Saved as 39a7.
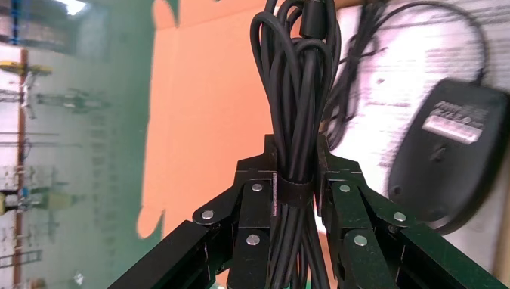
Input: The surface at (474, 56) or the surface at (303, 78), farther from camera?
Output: surface at (474, 56)
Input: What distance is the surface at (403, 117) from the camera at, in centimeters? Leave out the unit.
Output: 23.5
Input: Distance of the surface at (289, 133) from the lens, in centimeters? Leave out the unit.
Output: 14.3
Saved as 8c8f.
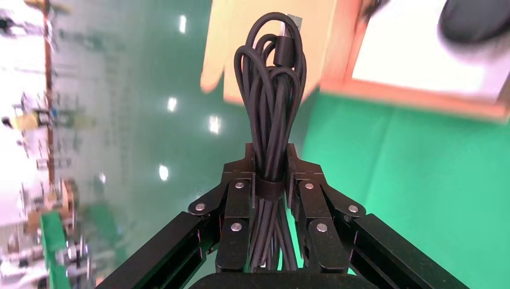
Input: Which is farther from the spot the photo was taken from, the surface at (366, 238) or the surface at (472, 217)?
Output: surface at (472, 217)
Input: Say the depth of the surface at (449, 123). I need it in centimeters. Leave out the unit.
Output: 26.7
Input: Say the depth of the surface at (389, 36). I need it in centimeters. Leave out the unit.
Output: 29.8
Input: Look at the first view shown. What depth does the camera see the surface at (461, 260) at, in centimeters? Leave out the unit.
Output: 8.6
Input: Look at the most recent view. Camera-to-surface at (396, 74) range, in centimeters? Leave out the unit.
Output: 29.5
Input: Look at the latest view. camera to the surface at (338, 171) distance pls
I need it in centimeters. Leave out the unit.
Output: 35.7
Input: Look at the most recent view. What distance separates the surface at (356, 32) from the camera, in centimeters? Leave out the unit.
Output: 32.4
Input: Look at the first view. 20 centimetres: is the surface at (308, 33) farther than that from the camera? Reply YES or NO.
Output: NO.
